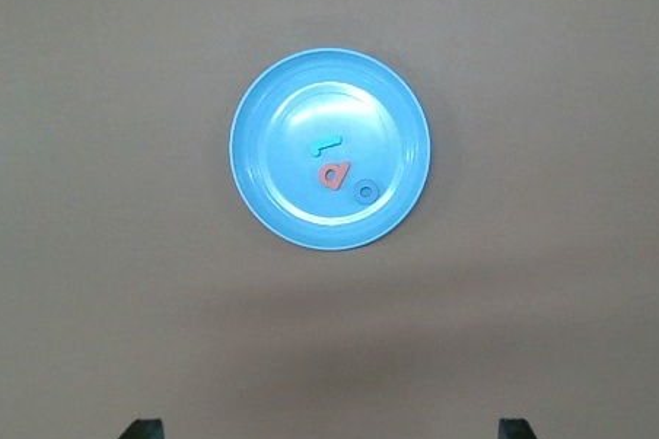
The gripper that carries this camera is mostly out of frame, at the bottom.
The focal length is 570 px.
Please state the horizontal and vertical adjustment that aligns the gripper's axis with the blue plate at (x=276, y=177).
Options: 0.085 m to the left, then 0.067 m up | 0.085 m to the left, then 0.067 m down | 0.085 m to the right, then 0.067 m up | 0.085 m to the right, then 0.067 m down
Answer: 0.085 m to the left, then 0.067 m up
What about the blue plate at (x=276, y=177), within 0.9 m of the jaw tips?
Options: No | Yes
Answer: Yes
